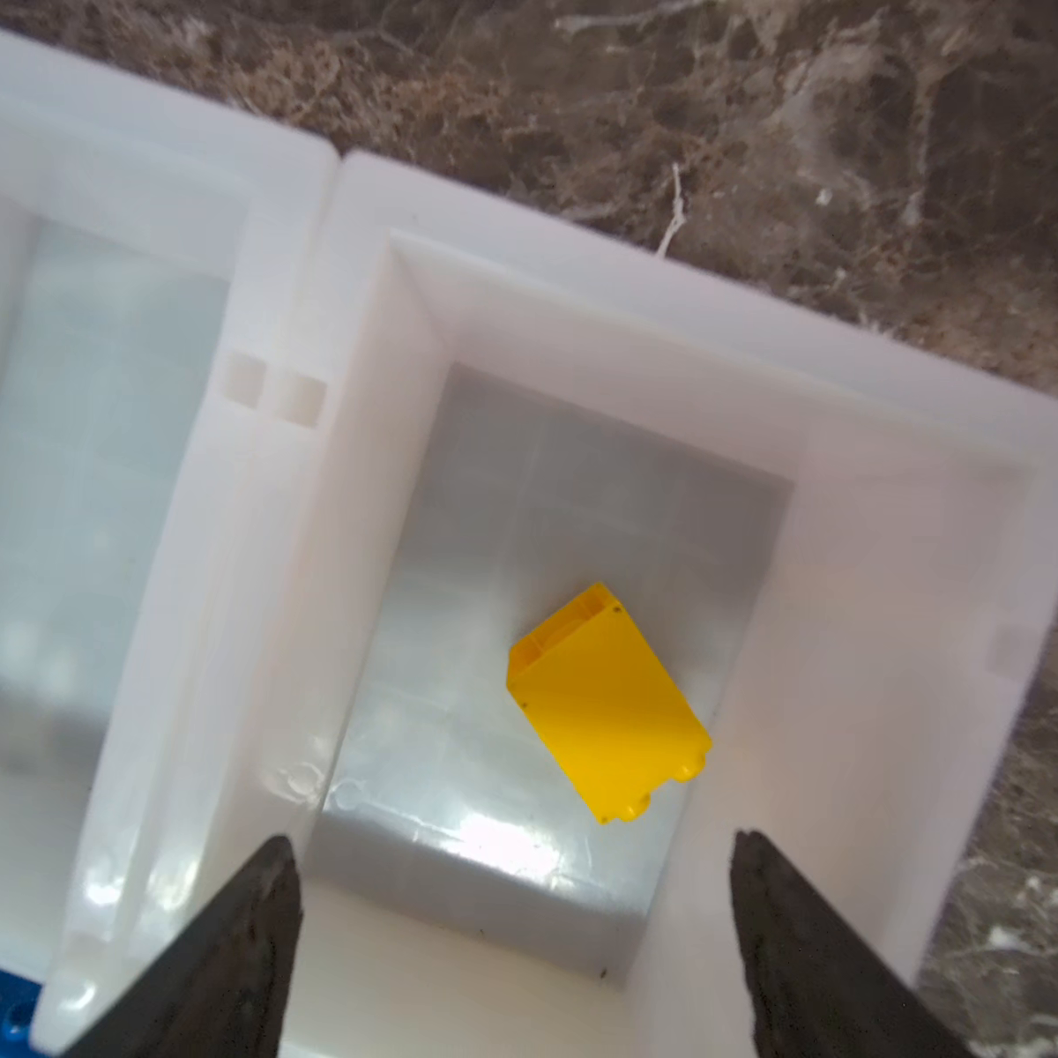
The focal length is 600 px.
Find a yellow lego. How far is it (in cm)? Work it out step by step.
Location: (607, 711)
Edges: (548, 746), (663, 669)
Size in pixels = sqrt((663 - 548)^2 + (746 - 669)^2) = 138 px
Actual size: about 3.1 cm
Distance from the camera = focal length * actual size / size in pixels = 600 * 3.1 / 138 = 13.5 cm
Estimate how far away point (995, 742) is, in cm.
9.0
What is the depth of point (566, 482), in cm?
16.3
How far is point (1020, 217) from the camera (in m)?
0.16
